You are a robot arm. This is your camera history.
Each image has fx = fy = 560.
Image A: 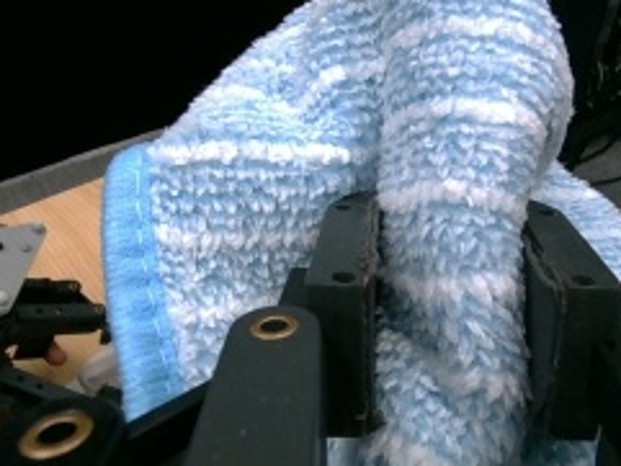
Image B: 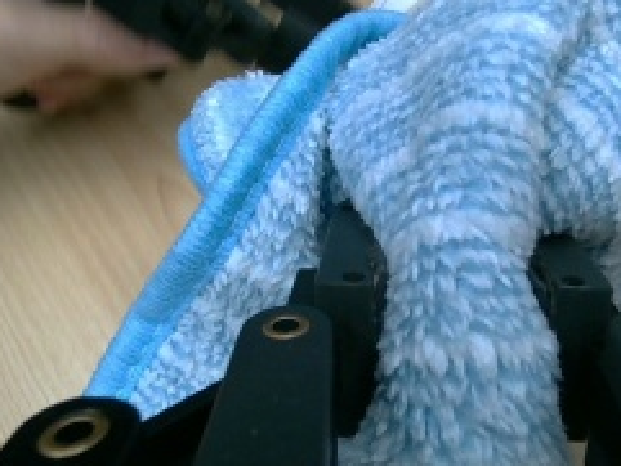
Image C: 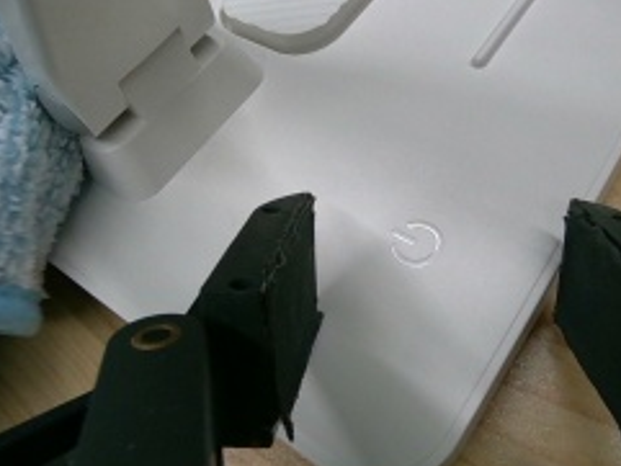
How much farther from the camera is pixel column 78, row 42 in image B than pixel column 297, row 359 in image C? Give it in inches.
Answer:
4.6 in
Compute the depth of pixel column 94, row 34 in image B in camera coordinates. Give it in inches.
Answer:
around 7.8 in
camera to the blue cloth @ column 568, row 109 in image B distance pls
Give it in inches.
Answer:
around 3.2 in
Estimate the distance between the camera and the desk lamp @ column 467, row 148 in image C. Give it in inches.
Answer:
around 4.2 in
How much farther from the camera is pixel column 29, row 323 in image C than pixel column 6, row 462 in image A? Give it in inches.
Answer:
2.0 in
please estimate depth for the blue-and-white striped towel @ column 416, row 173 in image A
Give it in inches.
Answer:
around 3.6 in
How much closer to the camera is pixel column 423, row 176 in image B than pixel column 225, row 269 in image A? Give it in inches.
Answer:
1.3 in
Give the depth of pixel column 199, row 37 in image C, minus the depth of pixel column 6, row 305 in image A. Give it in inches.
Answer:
-7.1 in
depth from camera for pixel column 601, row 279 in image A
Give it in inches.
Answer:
around 2.8 in
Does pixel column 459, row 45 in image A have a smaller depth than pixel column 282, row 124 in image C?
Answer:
yes
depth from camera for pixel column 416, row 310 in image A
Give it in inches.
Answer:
around 3.5 in
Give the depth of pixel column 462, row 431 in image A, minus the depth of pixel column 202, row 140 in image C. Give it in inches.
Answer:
-1.9 in
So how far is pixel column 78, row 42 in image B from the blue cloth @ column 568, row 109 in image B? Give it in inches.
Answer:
around 6.8 in
